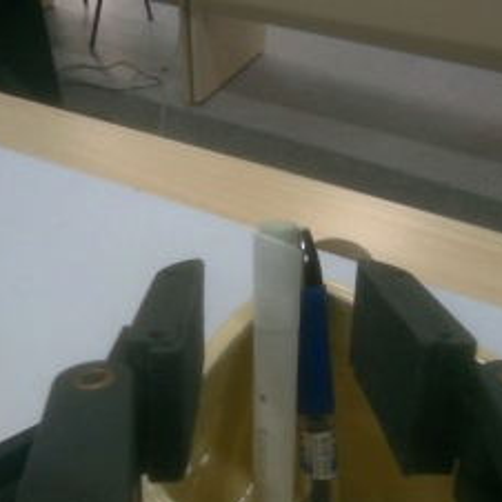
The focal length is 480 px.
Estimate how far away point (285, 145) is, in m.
1.60
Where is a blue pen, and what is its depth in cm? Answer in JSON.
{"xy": [314, 367], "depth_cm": 12.6}
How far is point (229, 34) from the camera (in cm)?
174.9
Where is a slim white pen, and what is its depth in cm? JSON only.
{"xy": [278, 254], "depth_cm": 9.9}
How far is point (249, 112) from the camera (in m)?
1.74
